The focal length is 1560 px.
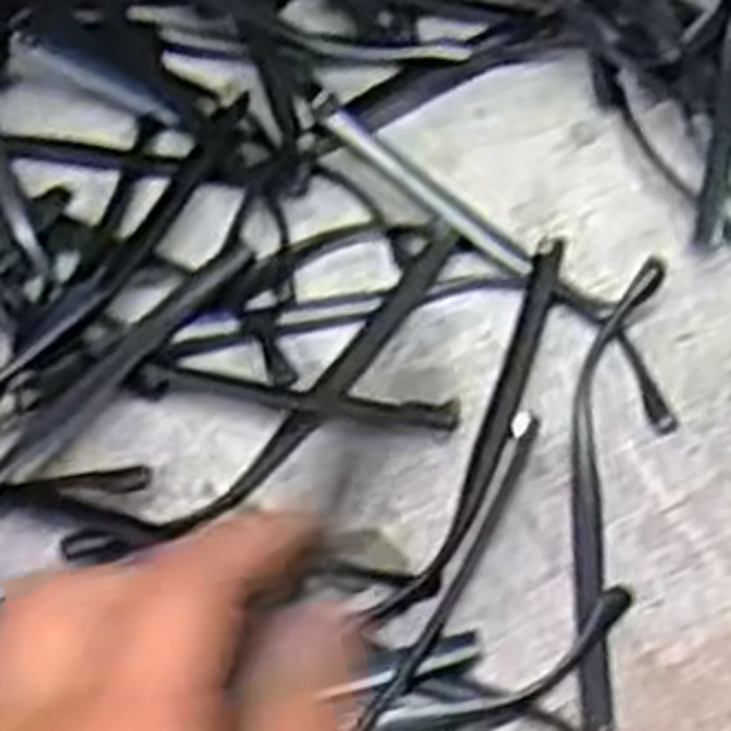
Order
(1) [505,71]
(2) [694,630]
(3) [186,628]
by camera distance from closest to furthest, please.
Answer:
(3) [186,628]
(2) [694,630]
(1) [505,71]

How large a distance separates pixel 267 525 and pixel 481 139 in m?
0.21

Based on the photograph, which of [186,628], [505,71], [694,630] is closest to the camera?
[186,628]

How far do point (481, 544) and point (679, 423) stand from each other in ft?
0.22

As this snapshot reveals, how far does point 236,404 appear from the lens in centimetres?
43.2

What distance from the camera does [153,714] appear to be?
0.901 feet

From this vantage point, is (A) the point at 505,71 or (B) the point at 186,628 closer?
(B) the point at 186,628

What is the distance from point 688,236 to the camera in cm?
45.6

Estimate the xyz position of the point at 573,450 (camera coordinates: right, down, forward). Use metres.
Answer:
(0.057, 0.023, 0.424)

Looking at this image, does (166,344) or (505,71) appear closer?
(166,344)

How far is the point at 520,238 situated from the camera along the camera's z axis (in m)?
0.46

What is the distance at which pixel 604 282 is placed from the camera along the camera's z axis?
1.479ft

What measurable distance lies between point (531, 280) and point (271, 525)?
16.8 centimetres

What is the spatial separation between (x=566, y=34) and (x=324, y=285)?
0.377 ft

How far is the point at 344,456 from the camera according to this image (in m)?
0.42

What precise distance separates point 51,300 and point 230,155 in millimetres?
70

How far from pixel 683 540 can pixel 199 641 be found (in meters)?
0.17

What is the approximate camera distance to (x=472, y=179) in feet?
1.54

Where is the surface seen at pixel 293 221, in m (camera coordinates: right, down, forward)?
(-0.021, -0.043, 0.466)

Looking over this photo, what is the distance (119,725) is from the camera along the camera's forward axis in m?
0.27

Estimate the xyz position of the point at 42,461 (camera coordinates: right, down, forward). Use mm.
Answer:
(-84, 25, 422)

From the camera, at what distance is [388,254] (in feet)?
1.49
